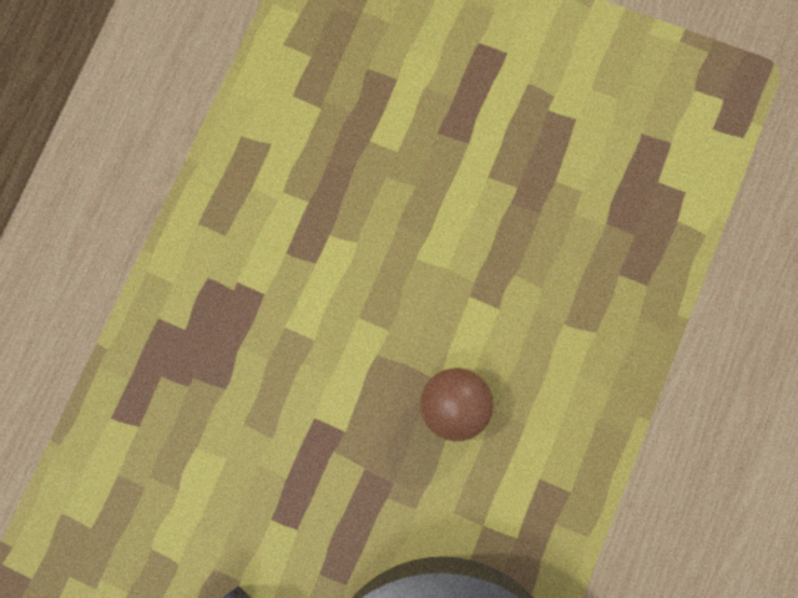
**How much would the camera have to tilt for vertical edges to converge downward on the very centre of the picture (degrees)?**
10°

